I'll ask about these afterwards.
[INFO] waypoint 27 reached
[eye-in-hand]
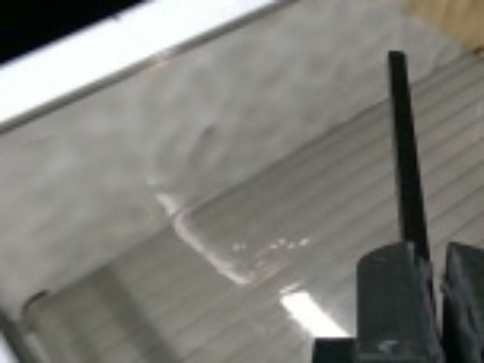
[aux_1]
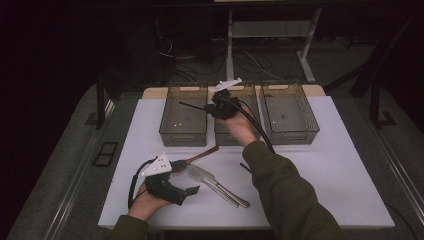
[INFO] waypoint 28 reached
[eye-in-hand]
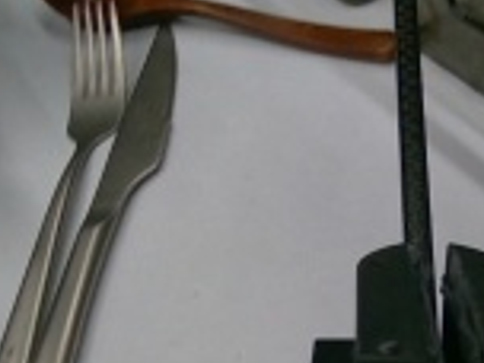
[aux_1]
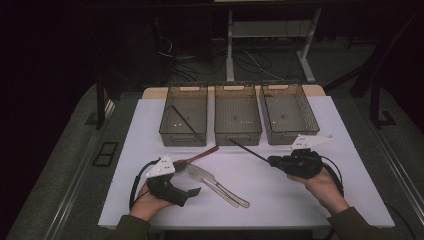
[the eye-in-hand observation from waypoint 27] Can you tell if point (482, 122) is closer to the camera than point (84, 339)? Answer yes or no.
No
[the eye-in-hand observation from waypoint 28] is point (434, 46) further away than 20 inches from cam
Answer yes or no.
No
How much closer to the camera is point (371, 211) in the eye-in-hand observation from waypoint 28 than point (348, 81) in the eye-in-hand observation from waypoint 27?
3.0 inches
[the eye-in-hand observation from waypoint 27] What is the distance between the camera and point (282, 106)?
11.5 inches
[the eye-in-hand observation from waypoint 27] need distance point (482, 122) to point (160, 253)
6.0 inches
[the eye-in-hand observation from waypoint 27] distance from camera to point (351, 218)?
11.0 inches
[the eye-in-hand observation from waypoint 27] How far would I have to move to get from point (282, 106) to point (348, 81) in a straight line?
1.4 inches
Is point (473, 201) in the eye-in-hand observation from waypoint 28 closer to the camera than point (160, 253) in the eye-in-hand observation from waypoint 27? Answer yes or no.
Yes
